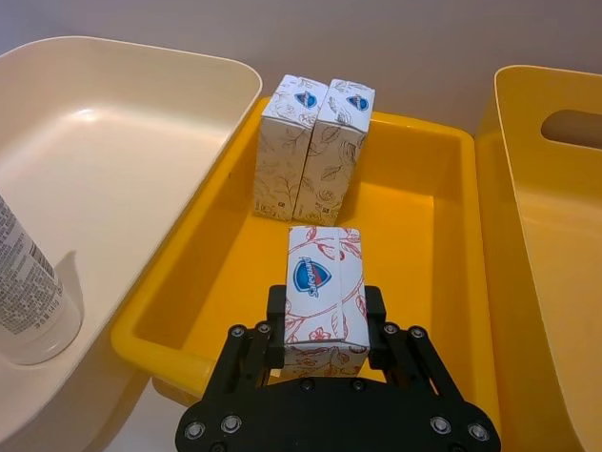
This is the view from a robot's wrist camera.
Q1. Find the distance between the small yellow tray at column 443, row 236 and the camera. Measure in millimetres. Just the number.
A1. 288

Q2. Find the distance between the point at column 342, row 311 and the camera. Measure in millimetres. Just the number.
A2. 153

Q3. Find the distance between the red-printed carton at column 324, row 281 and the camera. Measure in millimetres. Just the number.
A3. 160

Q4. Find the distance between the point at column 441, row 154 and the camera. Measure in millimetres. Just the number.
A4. 314

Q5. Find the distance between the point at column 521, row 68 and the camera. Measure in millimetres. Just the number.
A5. 284

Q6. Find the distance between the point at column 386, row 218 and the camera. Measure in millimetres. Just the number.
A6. 329

